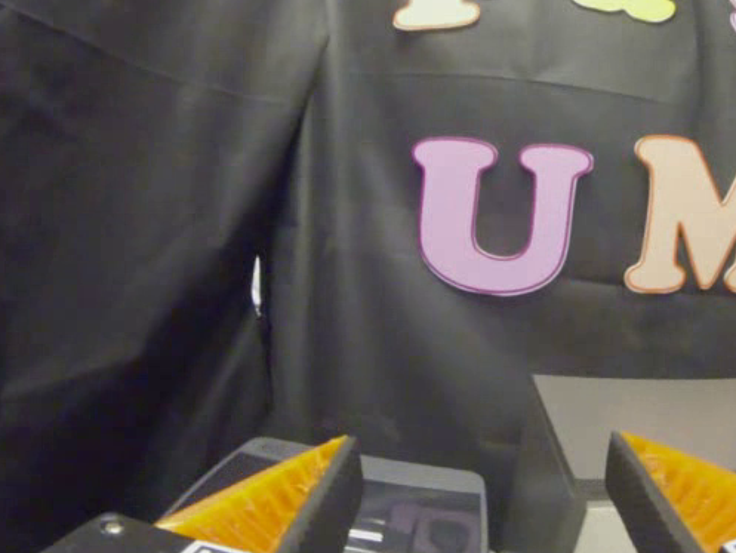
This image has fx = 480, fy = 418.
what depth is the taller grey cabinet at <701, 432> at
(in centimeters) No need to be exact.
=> 34 cm
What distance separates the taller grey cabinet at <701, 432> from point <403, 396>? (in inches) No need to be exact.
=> 22 in
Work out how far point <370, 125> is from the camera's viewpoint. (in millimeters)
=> 843 mm
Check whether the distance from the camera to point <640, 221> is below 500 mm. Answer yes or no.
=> No
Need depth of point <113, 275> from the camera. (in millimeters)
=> 485 mm
